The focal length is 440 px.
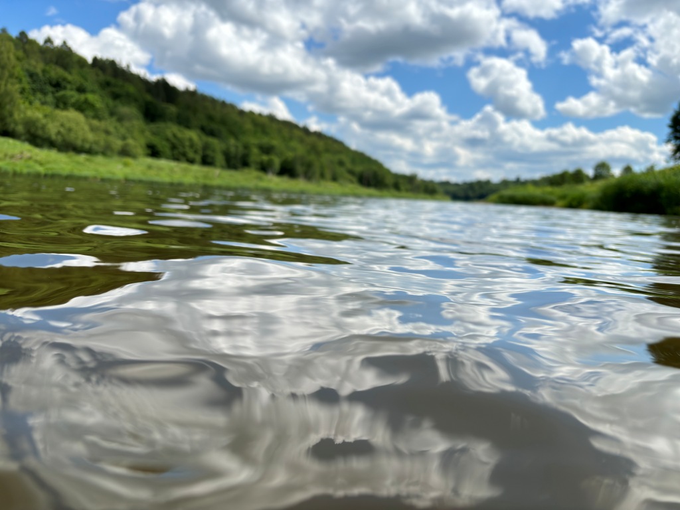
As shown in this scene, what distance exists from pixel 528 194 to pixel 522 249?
1419 inches

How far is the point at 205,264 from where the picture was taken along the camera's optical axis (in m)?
2.76

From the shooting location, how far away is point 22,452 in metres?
0.87

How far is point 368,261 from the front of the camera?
346 centimetres

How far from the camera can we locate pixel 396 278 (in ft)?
9.13

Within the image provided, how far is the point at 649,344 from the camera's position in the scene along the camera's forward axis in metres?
1.67

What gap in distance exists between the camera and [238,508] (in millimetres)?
787

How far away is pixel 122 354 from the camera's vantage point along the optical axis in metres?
1.30

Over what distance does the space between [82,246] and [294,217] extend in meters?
5.31

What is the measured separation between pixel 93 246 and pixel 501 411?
2988 millimetres

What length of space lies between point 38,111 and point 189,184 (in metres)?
26.6

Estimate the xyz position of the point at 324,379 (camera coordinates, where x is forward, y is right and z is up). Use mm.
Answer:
(1251, -45, -355)

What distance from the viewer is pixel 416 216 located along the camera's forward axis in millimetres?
11703

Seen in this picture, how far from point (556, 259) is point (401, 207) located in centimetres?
1632

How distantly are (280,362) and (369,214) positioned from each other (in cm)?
1069

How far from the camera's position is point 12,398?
1.04 meters

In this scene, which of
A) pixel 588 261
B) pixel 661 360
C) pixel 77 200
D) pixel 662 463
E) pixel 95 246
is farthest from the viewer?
pixel 77 200

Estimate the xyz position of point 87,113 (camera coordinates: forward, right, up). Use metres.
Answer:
(73.94, -42.61, 23.79)

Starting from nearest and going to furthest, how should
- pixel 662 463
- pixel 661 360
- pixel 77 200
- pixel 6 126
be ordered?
pixel 662 463
pixel 661 360
pixel 77 200
pixel 6 126

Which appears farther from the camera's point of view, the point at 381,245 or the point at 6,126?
the point at 6,126

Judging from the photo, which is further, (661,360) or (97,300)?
(97,300)

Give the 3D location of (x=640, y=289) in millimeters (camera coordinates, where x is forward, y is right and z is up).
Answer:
(2697, 1848, -214)

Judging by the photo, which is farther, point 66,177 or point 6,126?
point 6,126
